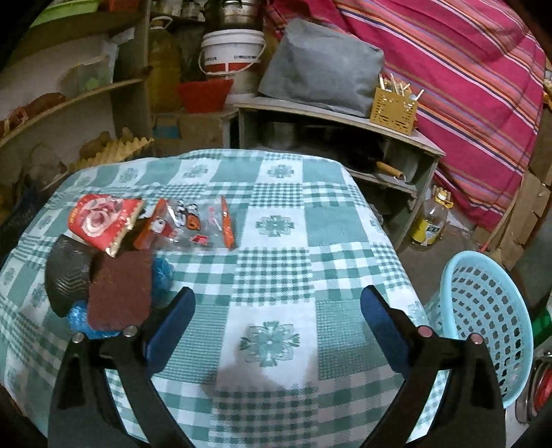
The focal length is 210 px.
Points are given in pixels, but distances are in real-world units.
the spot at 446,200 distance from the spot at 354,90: 28 in
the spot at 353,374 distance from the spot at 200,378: 5 in
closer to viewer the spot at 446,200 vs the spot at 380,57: the spot at 380,57
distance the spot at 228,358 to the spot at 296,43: 35 in
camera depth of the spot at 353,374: 5 in
